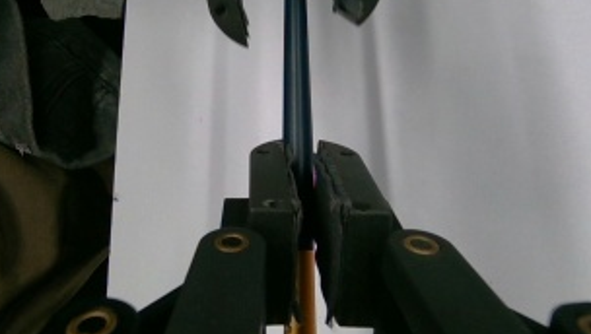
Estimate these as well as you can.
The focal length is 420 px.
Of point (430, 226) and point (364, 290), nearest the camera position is point (364, 290).
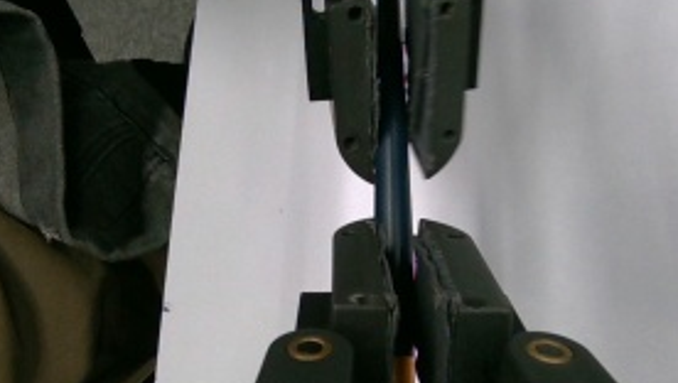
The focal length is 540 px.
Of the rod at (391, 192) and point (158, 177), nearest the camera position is the rod at (391, 192).
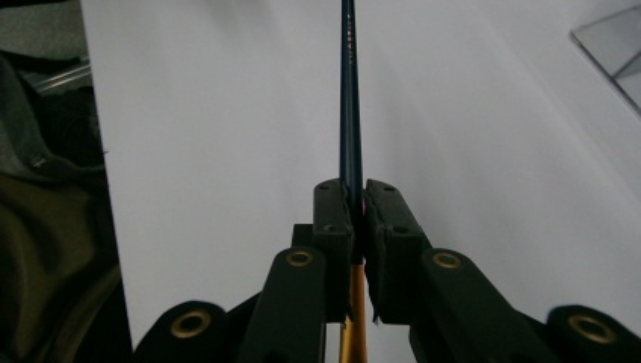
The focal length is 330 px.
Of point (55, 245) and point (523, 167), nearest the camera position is point (523, 167).
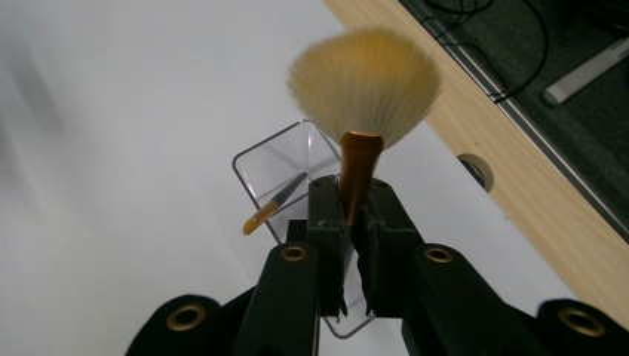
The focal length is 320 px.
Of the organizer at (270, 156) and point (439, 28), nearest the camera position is the organizer at (270, 156).
